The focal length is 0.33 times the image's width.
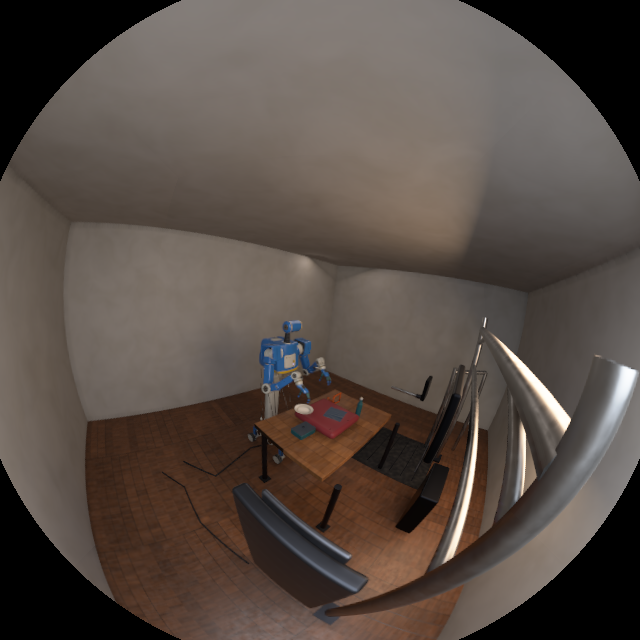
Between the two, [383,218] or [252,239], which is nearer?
[383,218]

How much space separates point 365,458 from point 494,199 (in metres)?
2.85

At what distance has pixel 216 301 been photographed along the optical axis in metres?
2.82

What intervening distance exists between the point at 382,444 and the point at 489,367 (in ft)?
7.51

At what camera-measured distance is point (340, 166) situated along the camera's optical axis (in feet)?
2.52

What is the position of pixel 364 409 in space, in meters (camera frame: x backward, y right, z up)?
(-2.142, 0.491, -0.988)

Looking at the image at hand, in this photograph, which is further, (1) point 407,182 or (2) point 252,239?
(2) point 252,239

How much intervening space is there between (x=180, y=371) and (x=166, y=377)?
242mm

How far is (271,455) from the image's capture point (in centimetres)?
213.0

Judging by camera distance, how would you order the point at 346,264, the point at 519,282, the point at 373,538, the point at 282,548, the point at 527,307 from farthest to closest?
the point at 346,264
the point at 527,307
the point at 519,282
the point at 373,538
the point at 282,548

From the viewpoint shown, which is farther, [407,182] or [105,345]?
[105,345]

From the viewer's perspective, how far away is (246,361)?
343.8 cm

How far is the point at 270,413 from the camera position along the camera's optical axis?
7.427ft

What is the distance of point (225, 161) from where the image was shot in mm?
735

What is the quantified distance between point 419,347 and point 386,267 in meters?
1.65

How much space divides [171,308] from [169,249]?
2.562 feet

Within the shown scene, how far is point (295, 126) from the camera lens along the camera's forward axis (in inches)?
20.05

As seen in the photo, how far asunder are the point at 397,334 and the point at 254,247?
307.6 centimetres

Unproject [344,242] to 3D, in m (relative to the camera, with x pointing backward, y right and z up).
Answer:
(-2.347, 0.288, 0.911)

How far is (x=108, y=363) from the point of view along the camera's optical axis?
167.0cm

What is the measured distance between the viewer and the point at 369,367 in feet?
14.38

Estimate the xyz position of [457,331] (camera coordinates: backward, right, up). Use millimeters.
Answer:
(-3185, 2446, -205)

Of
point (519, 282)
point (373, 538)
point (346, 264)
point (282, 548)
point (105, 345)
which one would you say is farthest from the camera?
point (346, 264)
